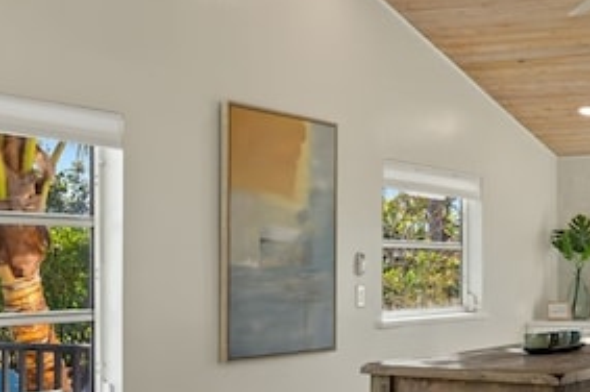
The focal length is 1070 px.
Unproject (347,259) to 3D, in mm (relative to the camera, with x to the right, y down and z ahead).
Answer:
(283, 345, 5798)

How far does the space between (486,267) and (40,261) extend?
3.67 meters

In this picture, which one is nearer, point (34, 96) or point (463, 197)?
point (34, 96)

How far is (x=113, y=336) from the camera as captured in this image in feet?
14.7

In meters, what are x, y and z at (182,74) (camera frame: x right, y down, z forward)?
(-0.49, -0.53, 4.82)

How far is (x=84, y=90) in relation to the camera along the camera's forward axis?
436 centimetres

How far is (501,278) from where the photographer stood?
291 inches

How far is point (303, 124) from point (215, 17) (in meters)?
0.75

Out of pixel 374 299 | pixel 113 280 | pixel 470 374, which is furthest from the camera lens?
pixel 374 299

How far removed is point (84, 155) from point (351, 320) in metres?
1.94

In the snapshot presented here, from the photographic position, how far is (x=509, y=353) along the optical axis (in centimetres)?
444

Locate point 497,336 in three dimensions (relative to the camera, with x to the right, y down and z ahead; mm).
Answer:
(1399, 973, 7302)

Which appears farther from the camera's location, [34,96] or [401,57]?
[401,57]

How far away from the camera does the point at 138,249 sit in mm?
4555

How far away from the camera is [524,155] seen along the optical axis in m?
7.75

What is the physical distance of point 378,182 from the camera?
6085 mm

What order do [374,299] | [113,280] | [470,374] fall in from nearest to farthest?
[470,374], [113,280], [374,299]

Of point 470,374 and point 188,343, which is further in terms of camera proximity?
point 188,343

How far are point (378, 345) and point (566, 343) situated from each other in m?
1.71

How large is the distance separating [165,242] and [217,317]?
0.47 meters

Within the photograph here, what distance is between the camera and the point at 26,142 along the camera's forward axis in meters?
4.29

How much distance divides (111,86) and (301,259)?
1.43m

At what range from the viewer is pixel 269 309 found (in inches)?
204
